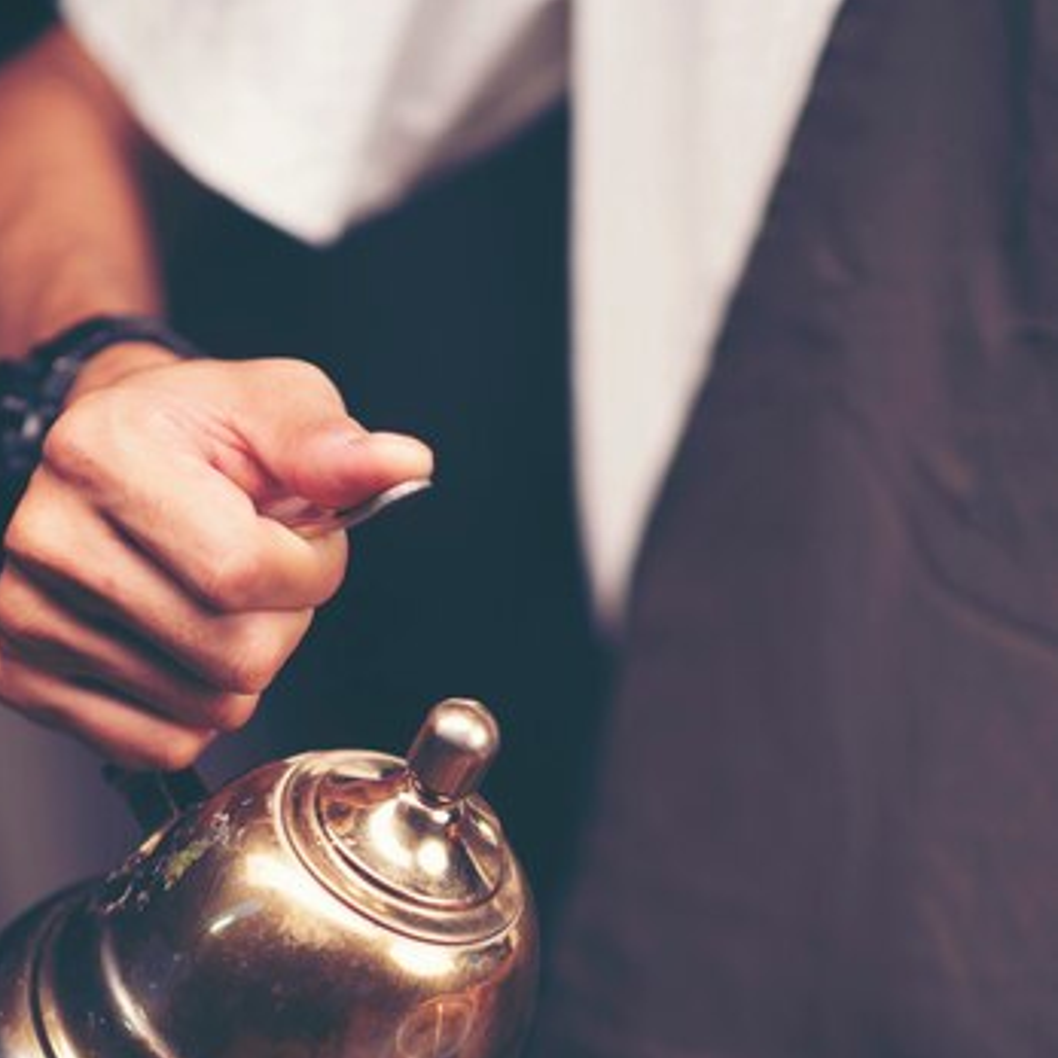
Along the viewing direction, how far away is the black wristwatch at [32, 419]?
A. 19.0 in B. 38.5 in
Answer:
B
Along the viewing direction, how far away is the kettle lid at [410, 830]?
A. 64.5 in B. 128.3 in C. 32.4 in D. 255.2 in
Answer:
C
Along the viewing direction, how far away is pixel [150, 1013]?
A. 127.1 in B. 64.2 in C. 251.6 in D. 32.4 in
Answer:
D
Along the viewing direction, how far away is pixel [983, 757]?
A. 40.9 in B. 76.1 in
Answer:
A
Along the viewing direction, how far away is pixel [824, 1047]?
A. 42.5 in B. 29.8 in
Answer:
A
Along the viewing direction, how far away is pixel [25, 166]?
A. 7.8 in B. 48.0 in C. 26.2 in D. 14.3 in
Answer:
B
